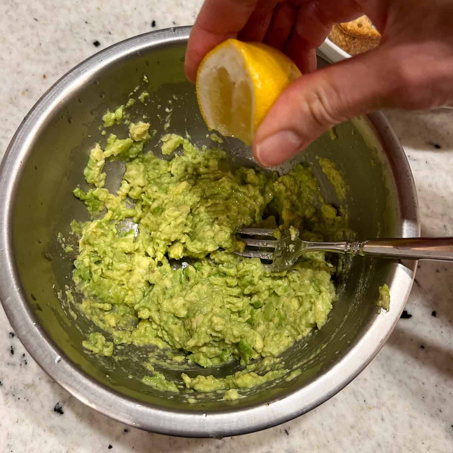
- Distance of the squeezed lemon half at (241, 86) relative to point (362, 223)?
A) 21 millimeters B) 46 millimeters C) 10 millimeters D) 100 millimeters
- D)
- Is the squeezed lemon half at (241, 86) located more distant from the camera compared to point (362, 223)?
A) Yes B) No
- B)
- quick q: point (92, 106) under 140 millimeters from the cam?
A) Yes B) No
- B)
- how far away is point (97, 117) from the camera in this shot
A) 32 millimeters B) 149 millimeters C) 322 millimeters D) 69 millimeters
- C)
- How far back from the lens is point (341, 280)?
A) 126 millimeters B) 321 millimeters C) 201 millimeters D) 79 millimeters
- B)
